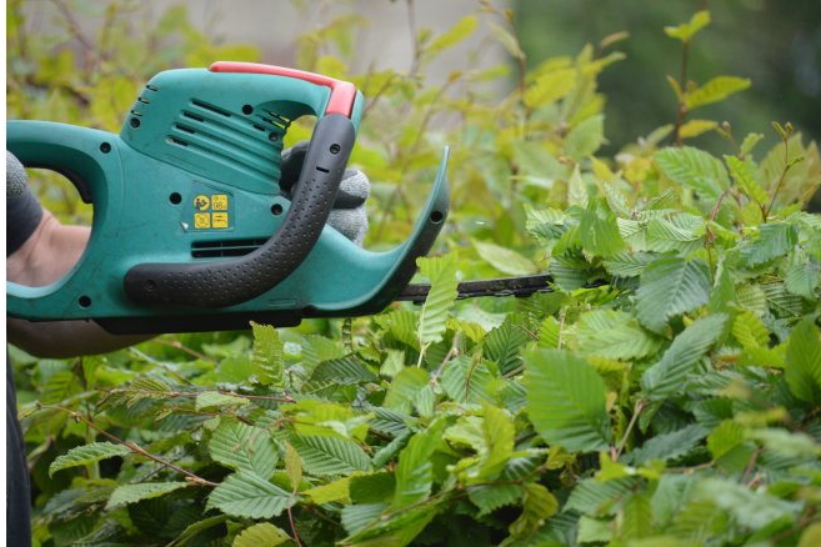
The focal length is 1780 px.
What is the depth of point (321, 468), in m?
1.125
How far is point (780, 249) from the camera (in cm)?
114.1
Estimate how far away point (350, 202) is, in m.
1.443
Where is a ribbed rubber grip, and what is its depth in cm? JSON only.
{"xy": [265, 256], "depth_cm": 135.4}
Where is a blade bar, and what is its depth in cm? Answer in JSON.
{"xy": [486, 287], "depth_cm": 137.7}
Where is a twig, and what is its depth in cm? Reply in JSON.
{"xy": [131, 446], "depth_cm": 123.3}
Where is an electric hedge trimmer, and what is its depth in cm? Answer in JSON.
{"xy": [224, 209], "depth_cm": 138.6}
